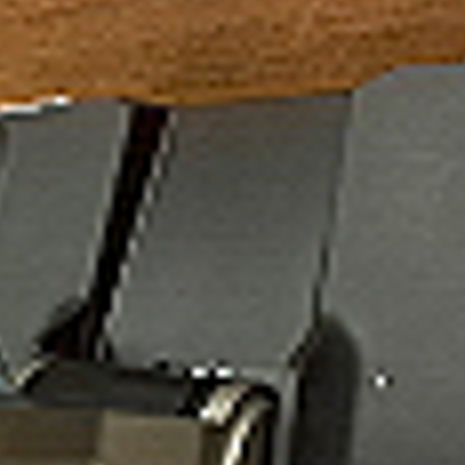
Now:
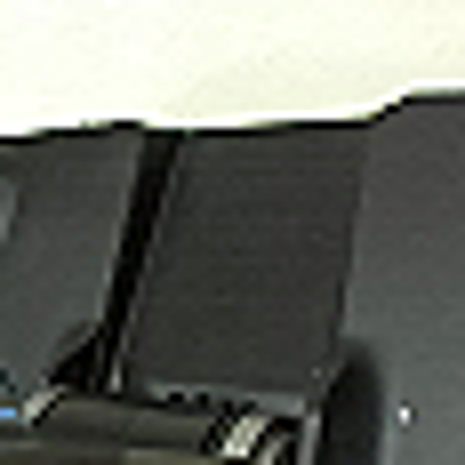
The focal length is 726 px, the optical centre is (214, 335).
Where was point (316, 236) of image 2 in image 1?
[298, 209]
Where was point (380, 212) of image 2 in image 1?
[359, 184]
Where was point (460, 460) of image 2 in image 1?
[433, 425]
